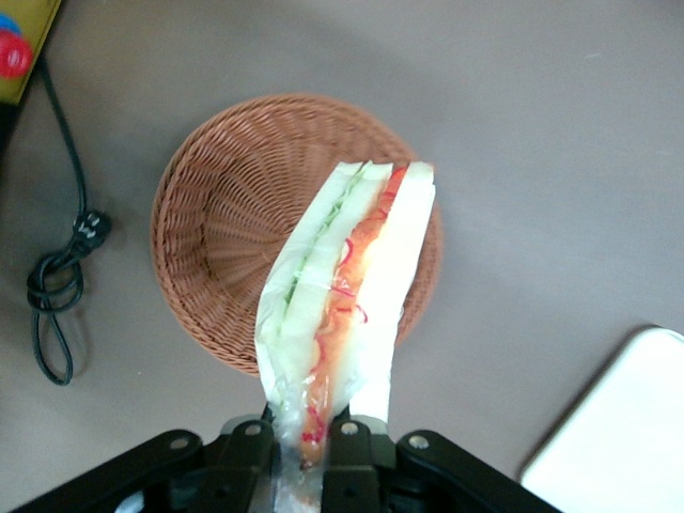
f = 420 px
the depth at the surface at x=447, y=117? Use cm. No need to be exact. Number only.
44

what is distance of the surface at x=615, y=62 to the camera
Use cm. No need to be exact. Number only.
42

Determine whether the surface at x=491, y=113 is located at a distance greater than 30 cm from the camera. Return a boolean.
true

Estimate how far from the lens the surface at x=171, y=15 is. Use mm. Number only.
432

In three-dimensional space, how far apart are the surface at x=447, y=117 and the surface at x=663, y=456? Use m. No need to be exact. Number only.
0.48

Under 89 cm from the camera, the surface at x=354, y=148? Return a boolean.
true

